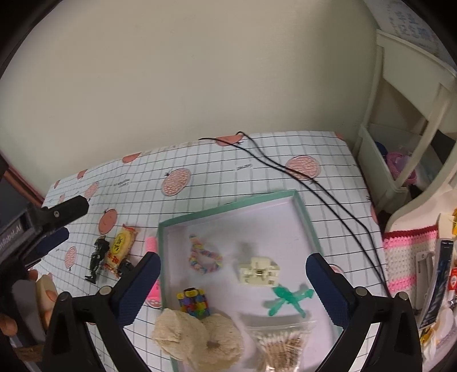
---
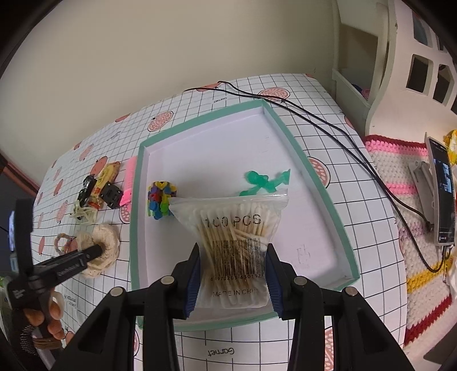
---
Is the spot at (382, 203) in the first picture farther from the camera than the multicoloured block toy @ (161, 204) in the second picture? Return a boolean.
true
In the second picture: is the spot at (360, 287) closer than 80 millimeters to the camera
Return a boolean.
false
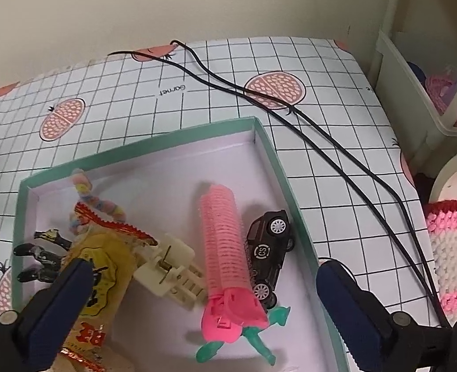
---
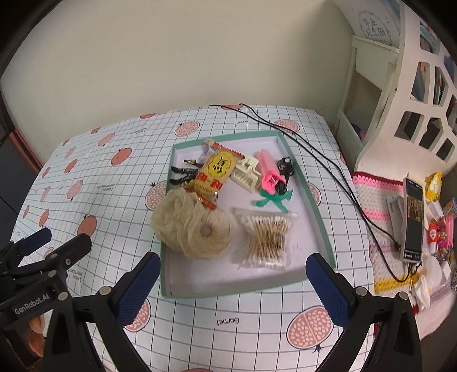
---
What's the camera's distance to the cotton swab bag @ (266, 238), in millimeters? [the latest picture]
222 millimeters
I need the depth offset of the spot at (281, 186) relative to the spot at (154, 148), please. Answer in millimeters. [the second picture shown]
-83 millimeters
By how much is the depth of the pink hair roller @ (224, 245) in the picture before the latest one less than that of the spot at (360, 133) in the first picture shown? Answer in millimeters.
198 millimeters
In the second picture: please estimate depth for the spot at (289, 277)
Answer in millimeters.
81 millimeters
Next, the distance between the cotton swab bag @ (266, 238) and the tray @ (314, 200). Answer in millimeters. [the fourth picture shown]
97 millimeters
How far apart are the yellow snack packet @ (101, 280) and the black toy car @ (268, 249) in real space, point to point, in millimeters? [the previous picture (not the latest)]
101 millimeters
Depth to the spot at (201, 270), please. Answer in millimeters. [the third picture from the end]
109 millimeters
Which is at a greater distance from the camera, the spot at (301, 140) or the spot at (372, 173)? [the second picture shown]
the spot at (301, 140)
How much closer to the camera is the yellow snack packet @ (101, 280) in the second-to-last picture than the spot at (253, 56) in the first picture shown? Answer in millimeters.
133 millimeters
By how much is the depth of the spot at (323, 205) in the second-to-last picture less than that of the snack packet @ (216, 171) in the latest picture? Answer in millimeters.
39 millimeters
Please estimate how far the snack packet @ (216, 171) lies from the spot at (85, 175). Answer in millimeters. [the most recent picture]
433 millimeters
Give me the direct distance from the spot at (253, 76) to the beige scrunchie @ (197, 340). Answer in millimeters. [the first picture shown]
464 millimeters
